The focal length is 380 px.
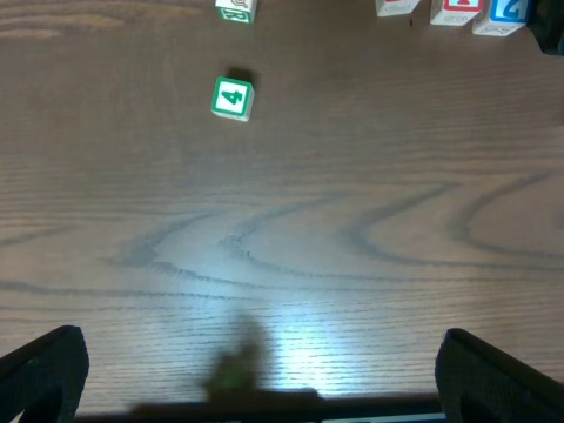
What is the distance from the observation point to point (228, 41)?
1.121 feet

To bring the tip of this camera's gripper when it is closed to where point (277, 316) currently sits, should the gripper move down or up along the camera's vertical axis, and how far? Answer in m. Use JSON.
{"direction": "down", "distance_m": 0.068}

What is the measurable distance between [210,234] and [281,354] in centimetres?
13.6

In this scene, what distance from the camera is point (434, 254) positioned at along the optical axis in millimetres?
361

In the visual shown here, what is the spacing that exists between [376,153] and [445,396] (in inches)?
10.97

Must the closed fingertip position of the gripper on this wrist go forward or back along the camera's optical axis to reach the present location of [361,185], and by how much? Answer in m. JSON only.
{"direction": "forward", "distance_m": 0.260}

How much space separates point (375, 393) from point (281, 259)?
161 mm

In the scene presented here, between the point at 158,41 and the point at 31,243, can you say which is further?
the point at 31,243

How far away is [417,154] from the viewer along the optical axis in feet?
1.150

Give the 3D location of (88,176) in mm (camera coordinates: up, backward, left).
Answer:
(34, -358, 188)

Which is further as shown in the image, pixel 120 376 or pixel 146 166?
pixel 120 376

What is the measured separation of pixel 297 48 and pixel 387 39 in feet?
0.256

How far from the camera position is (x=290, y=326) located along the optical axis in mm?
371

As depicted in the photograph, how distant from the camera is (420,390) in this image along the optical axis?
0.375 metres

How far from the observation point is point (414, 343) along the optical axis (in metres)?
0.370

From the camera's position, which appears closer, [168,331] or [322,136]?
[322,136]

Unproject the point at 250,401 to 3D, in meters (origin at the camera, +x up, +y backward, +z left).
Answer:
(-0.190, -0.380, 0.032)

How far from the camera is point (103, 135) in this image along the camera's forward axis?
353mm

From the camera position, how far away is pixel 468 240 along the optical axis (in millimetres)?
359

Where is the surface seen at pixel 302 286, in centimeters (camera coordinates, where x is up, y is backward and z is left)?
(-7.1, -36.6, -1.9)

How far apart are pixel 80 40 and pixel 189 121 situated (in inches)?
5.04

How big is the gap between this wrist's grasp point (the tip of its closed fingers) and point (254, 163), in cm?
27.1

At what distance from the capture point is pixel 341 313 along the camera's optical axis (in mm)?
368

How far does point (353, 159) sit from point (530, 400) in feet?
0.976

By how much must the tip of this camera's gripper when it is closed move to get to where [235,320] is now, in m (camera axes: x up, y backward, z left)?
(-0.072, -0.276, 0.039)
